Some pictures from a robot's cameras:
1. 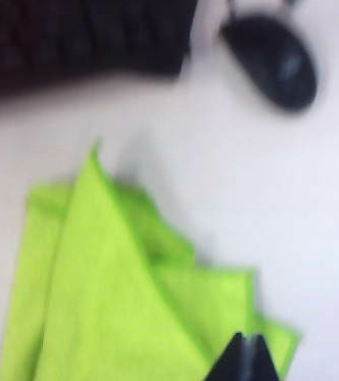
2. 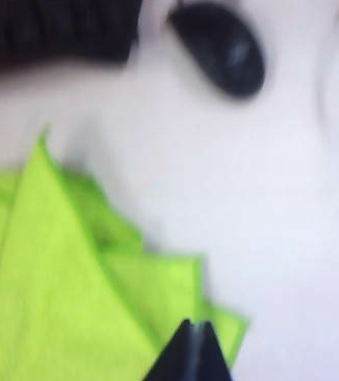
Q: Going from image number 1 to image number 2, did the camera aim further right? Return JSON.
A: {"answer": "yes"}
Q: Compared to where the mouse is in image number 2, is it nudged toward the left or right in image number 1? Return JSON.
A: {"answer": "right"}
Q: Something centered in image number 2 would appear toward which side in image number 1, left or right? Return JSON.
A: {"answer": "right"}
